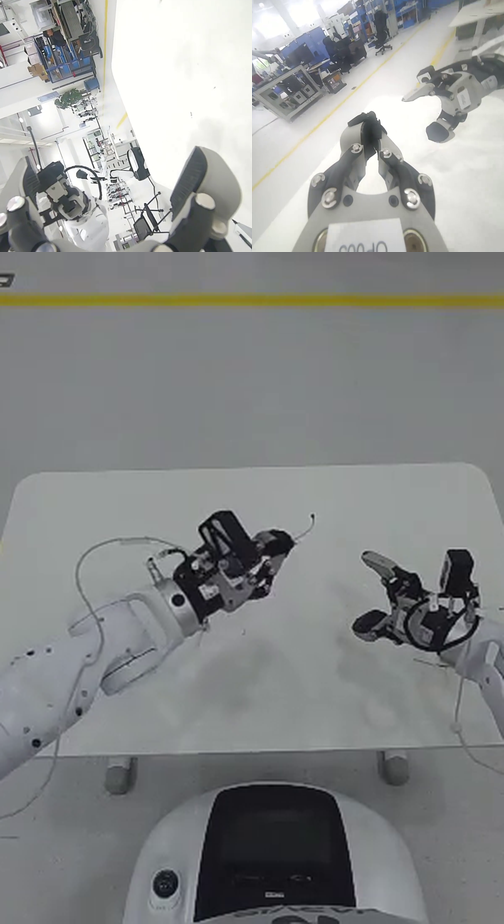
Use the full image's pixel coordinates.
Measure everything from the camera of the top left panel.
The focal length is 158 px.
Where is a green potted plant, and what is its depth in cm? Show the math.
Pixel: (68, 98)
Edges: (56, 106), (80, 91)
Size in the image = √((80 − 56)² + (106 − 91)²) = 28 px
Real size ≈ 113.9 cm
Depth = focal length × real size ÷ size in the image = 158 × 113.9 ÷ 28 = 642.7 cm
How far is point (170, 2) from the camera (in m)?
0.25
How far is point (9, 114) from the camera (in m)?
6.05
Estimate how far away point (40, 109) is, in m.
7.37
